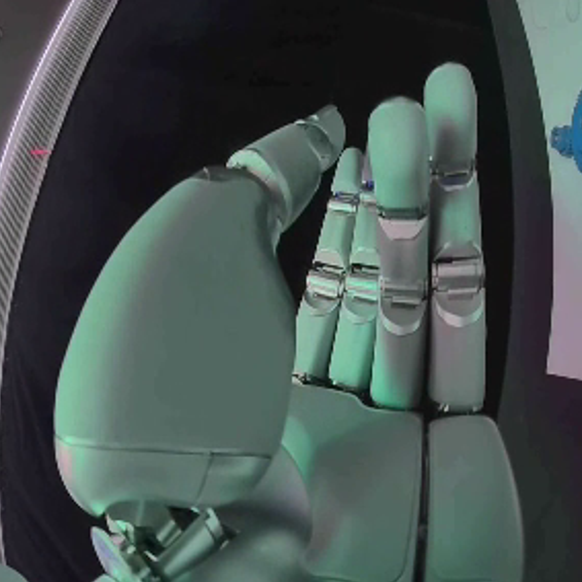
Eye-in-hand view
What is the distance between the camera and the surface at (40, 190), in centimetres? 97.9 cm
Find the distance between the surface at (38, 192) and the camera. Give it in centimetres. 96.6 cm
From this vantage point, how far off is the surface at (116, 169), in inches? 32.5 in
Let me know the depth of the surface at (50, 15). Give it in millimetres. 803 mm
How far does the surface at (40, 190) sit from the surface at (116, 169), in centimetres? 63.0 cm
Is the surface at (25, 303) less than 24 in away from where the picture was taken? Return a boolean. false
